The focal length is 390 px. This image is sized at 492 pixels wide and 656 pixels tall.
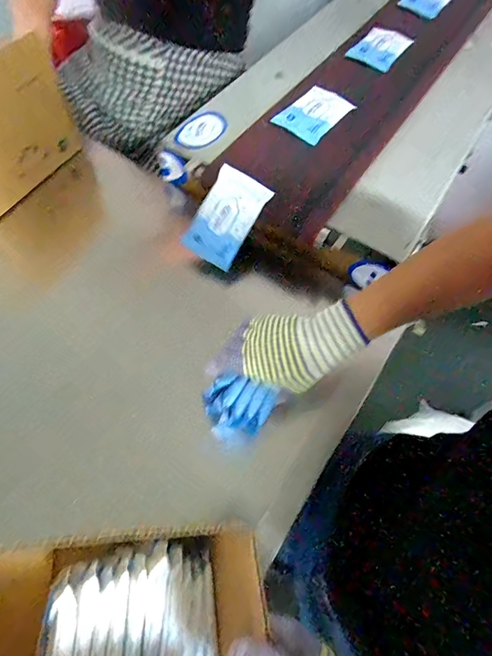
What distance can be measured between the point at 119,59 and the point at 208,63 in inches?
7.54

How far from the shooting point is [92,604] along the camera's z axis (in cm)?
31.8

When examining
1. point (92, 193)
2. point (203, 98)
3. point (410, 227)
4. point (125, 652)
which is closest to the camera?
point (125, 652)

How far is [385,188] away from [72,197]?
1.874 ft

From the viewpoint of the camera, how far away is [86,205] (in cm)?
77.9

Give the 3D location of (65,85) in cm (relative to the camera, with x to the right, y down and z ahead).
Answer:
(-43.6, -58.8, 94.0)

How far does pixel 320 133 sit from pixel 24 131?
1.608 feet

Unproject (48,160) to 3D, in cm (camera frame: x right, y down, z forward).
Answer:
(-35.0, -29.7, 68.7)

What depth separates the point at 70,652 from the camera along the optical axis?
29.9cm

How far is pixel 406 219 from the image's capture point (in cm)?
60.1

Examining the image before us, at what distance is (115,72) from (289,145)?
1.558 feet

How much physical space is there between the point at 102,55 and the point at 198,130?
41.9 cm

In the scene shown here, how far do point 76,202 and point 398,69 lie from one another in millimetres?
754

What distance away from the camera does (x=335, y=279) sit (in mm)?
630

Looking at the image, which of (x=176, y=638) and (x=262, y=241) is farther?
(x=262, y=241)

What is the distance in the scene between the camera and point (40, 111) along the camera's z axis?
65.3 centimetres

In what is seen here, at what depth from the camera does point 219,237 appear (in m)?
0.572

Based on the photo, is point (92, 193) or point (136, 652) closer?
point (136, 652)

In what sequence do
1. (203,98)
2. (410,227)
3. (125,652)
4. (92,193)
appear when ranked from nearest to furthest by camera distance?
1. (125,652)
2. (410,227)
3. (92,193)
4. (203,98)

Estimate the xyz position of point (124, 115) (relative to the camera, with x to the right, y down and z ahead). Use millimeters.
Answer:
(-274, -478, 874)

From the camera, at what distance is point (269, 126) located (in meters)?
0.659

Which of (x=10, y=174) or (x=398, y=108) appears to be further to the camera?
(x=398, y=108)

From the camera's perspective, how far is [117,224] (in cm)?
83.6
